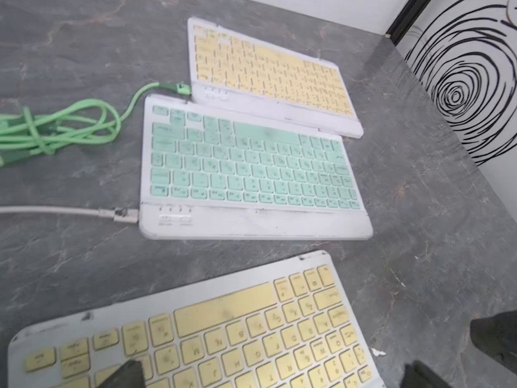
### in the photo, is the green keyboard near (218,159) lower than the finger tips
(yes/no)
No.

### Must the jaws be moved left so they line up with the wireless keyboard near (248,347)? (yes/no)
Yes.

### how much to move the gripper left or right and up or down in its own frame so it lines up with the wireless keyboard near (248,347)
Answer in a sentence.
The alignment correction needed for the wireless keyboard near (248,347) in the gripper's own frame is 0.020 meters left and 0.093 meters down.

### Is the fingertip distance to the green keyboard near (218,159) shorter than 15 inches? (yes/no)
Yes.

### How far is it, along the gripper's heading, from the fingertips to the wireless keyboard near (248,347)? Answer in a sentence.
Counting only the direction the gripper points, the wireless keyboard near (248,347) is ahead of the jaw tips by 0.084 meters.

